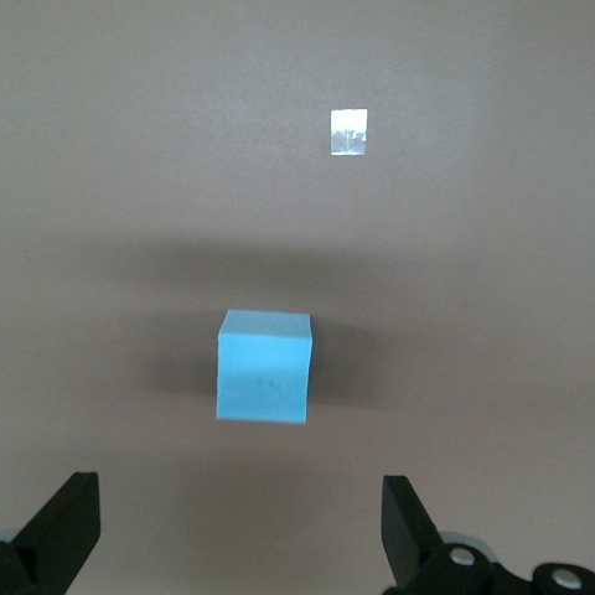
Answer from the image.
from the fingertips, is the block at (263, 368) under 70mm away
No

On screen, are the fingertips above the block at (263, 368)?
No

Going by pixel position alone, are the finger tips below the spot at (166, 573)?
No

